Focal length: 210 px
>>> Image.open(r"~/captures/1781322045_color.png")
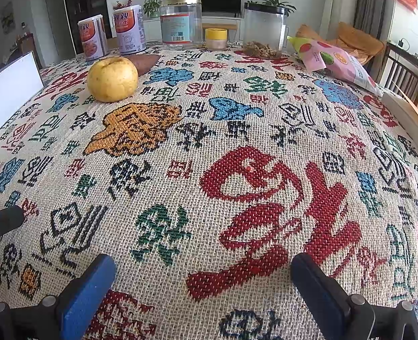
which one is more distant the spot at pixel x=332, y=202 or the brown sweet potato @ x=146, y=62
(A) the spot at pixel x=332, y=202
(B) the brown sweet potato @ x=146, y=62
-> B
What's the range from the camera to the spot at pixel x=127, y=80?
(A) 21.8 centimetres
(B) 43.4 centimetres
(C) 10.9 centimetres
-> A
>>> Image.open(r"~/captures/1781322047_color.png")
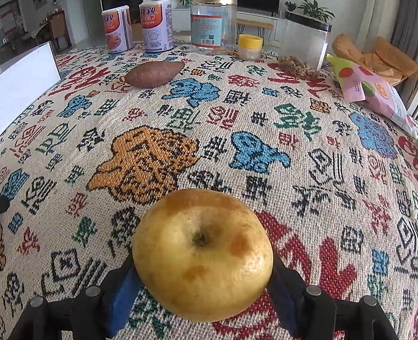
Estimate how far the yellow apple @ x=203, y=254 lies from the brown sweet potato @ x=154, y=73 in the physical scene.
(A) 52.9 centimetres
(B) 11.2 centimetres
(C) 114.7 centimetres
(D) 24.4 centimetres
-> D
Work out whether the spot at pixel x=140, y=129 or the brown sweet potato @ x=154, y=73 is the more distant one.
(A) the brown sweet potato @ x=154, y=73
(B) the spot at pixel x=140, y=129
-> A
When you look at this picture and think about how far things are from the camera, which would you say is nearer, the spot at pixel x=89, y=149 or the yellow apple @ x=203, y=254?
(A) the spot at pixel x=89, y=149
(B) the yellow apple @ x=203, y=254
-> B
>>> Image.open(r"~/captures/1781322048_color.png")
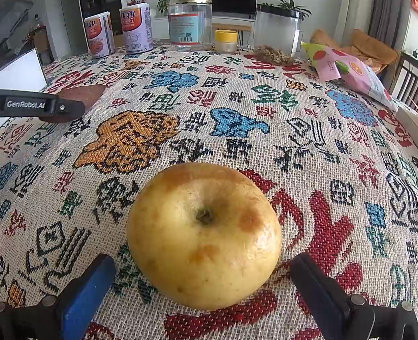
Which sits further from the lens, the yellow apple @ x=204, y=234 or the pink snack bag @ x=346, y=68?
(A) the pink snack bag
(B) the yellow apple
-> A
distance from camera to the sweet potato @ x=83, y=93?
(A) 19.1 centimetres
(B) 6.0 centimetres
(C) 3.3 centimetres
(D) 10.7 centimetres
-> A
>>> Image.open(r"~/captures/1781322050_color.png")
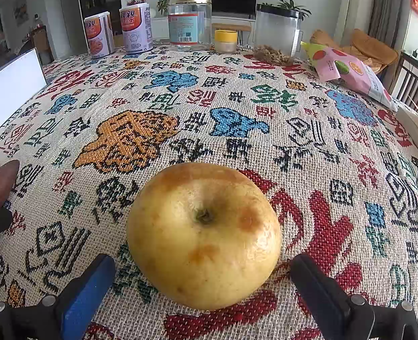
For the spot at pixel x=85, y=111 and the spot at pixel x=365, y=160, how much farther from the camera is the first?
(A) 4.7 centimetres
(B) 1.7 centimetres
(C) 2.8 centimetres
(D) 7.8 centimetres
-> A
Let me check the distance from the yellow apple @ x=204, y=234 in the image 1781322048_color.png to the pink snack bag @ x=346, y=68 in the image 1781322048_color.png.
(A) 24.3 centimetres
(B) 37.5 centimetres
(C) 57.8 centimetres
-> B
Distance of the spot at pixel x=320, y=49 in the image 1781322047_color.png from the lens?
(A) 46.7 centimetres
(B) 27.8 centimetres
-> B
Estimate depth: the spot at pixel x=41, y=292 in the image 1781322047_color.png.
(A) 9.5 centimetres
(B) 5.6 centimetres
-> A
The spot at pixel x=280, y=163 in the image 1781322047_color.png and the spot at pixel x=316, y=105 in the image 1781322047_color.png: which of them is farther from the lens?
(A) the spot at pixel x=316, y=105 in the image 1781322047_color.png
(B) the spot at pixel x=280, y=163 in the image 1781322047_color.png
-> A
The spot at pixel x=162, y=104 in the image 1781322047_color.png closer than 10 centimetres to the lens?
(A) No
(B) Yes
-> A
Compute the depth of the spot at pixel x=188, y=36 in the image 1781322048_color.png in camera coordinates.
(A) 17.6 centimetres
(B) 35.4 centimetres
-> B
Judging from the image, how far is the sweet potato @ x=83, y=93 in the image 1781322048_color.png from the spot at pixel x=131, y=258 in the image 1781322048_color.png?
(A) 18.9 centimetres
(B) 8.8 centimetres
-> A
